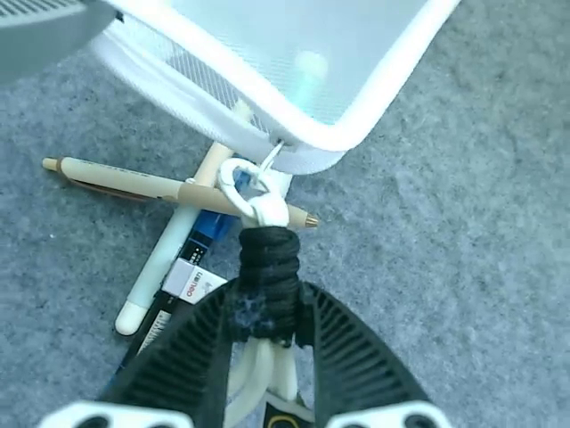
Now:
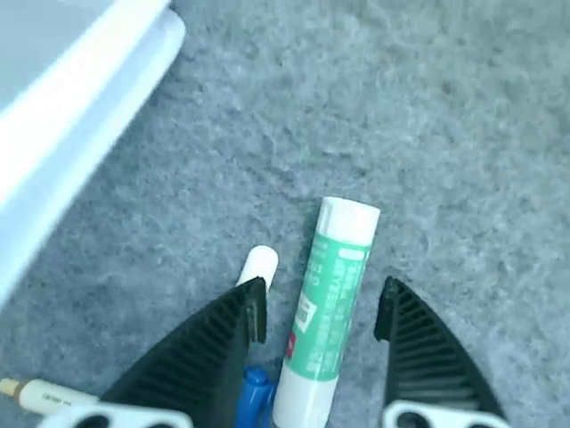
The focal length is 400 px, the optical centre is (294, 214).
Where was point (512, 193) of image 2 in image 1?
[408, 82]
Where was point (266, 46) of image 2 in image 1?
out of view
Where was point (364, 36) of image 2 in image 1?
out of view
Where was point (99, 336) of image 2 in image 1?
[128, 136]
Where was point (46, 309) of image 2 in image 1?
[94, 115]
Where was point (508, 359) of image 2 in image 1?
[409, 180]
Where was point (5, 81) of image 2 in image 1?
out of view
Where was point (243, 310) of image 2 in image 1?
on the gripper
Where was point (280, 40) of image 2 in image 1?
out of view
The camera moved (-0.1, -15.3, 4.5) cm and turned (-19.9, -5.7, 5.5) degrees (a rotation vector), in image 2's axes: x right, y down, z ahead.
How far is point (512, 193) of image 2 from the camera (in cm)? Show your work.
Same point in image 1: (408, 82)
Lens distortion: small
Corrected for the turn = (408, 82) rotated by (19.9, 5.7, -5.5) degrees = (459, -126)
Disparity in y = -126 - 193 = -319 px
Pixels from centre = -126 - 214 = -340 px
Depth = (focal length * move down - pixels from centre * move ahead) / disparity = (400 * (-15.3) - (-340) * 4.5) / (-319) = (-6120 - (-1530)) / (-319) = -4590 / (-319) = 14.4 cm
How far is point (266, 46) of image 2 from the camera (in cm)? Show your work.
Same point in image 1: out of view, so can't triangulate
Depth by eye ~ 14.2 cm
